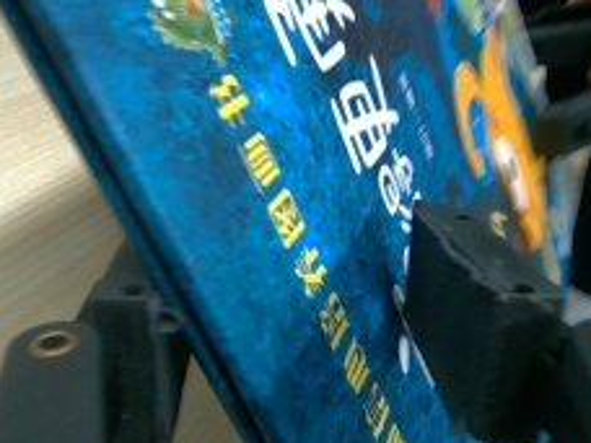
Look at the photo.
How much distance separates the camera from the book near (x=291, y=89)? Close to 94 millimetres.
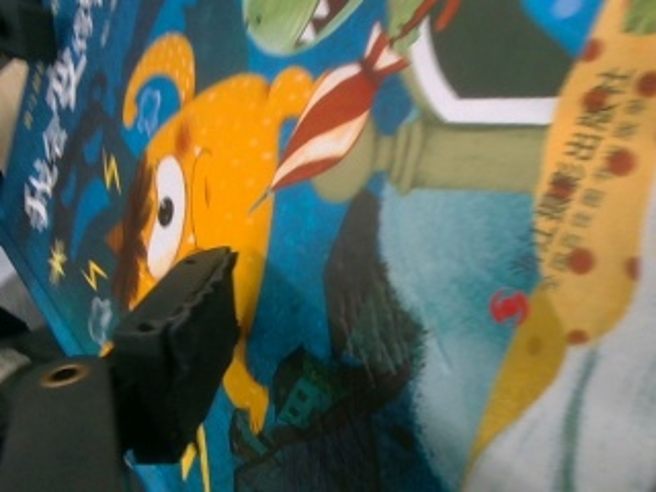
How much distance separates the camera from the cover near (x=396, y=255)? Close to 86 millimetres.
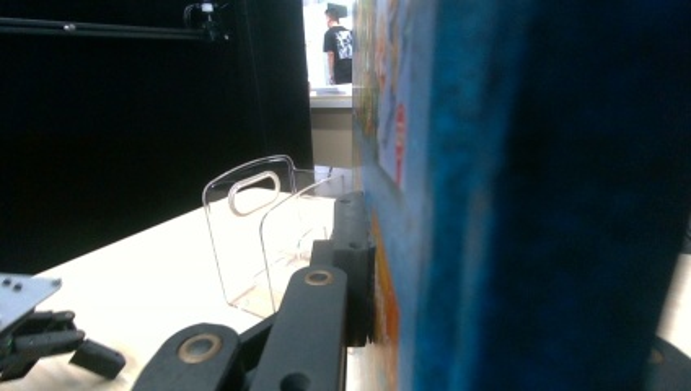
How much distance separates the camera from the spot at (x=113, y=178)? Close to 1178 millimetres.
